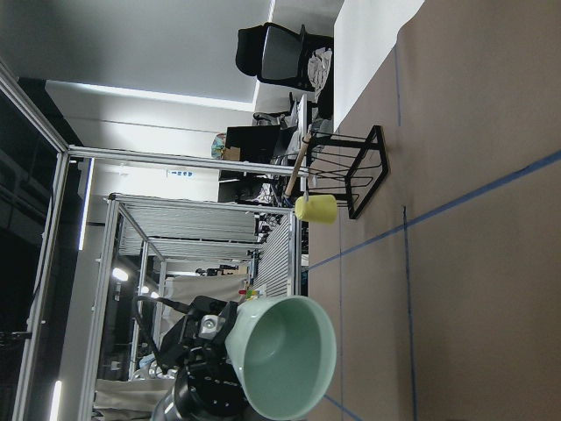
### What is the true 3D distance from point (549, 293) to point (360, 102) in cm?
74.6 cm

### What's the camera's distance to point (549, 293) in cm?
42.6 cm

### What's the length of the vector from point (542, 45) to point (453, 380) in cm?
45.1 cm

### how far away is point (175, 352) from point (354, 267)
Give it in cm.
70.4 cm

### From where the camera sits, does point (453, 380) lie nearer than point (542, 45)? True or false?
false

### Which sits further from the lens, point (360, 102) or point (279, 63)?
point (279, 63)

